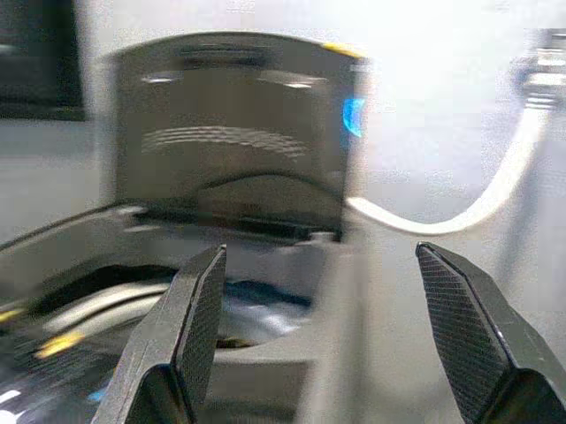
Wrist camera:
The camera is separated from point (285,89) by 49.8 cm.
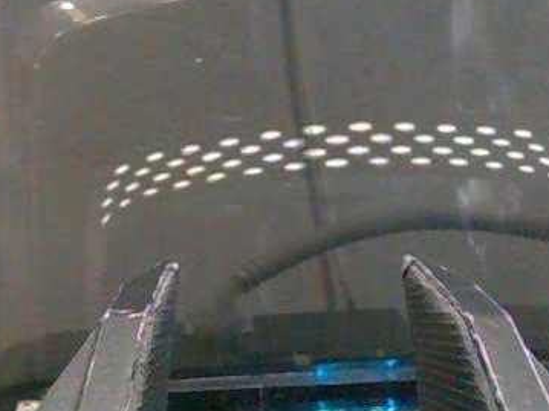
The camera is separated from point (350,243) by 34.9 cm.
